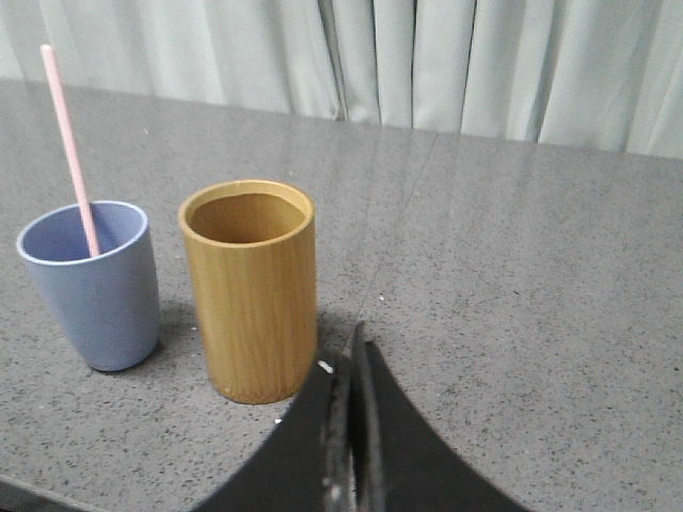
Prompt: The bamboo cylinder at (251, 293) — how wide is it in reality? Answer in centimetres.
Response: 7.7

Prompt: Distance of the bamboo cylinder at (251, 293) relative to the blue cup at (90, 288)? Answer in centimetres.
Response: 10.5

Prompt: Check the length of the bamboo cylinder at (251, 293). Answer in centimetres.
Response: 15.2

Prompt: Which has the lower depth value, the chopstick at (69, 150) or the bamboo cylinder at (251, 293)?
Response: bamboo cylinder

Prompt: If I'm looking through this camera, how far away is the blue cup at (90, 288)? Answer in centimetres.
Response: 32.8

